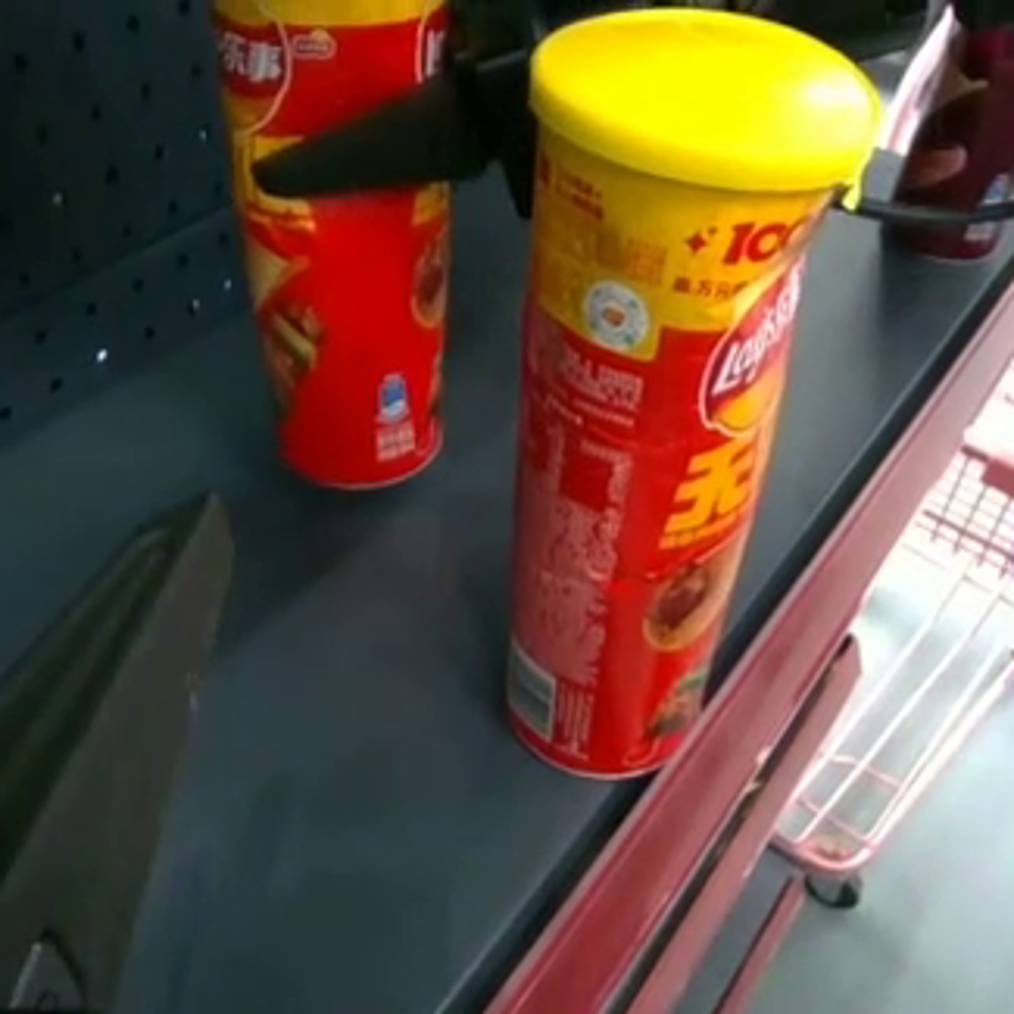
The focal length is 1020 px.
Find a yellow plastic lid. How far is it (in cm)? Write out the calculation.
Pixel: (712, 98)
Endpoints: (530, 68), (875, 125)
Span in the image = √((875 - 530)² + (125 - 68)²) = 350 px
Physical span ≈ 7.1 cm
Depth = focal length × physical span / span in the image = 1020 × 7.1 / 350 = 20.7 cm
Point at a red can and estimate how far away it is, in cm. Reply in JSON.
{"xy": [322, 57], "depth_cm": 29.0}
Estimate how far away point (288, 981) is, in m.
0.284
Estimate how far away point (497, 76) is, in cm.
29.7
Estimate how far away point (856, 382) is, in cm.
49.4
